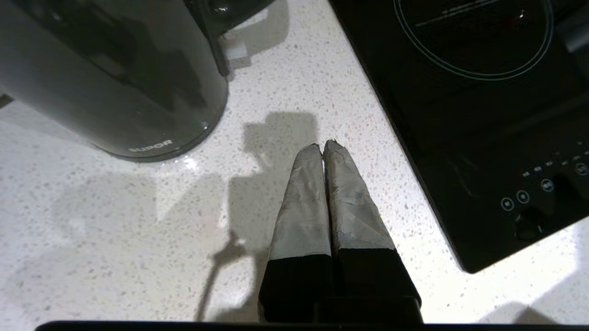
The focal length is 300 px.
Q1. How far away does pixel (181, 184) sit from the point where this was shot?
A1. Its depth is about 10.5 inches.

Q2. Find the depth of pixel (474, 27).
A2. Roughly 13.2 inches from the viewpoint.

Q3. Give me the depth of pixel (202, 203).
A3. Somewhere near 10.4 inches.

Q4. If you measured from the camera, would pixel (567, 52) or pixel (185, 139) be closer?
A4. Pixel (185, 139), I think.

Q5. Range to pixel (256, 29)?
A5. Roughly 12.2 inches.

Q6. From where this photo was taken, how far away is pixel (266, 59)?
A6. It's roughly 12.0 inches from the lens.

